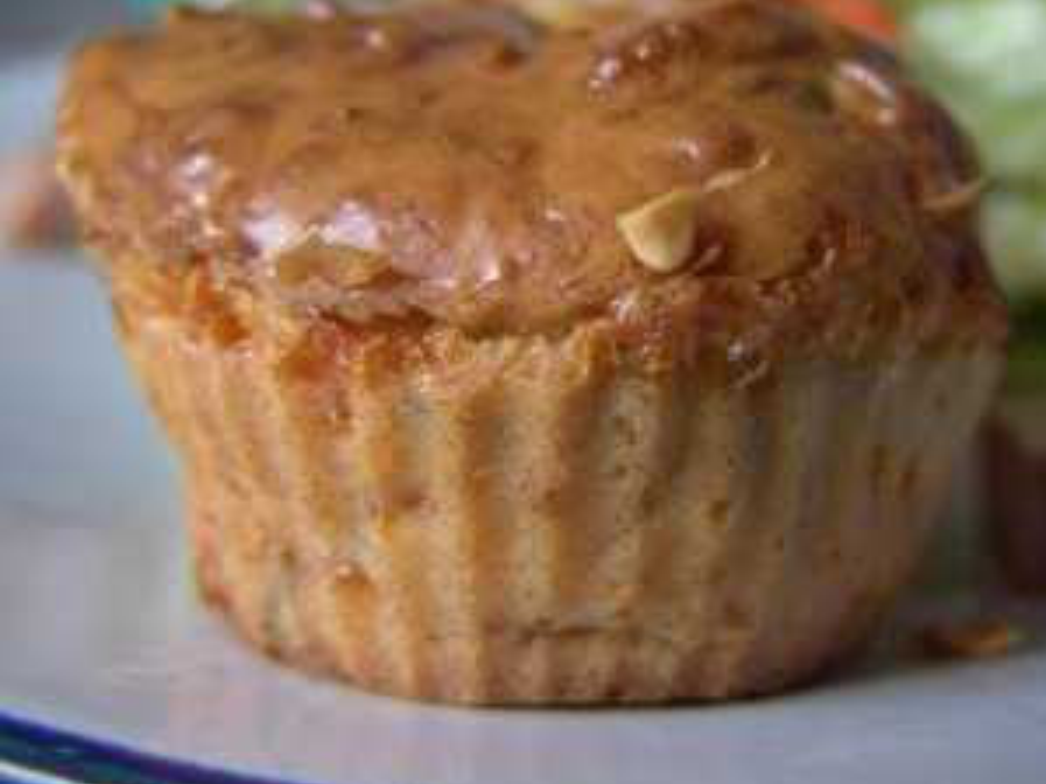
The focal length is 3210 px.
How long is the golden brown muffin top physically (metres)? A rough figure will do. Format: JSON Answer: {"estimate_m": 0.07}
Does the muffin have a width larger than 0.03 m? Format: JSON Answer: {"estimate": true}
Find the distance between the golden brown muffin top and the camera. (Unit: metres) A rough figure will do. Format: JSON Answer: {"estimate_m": 0.24}
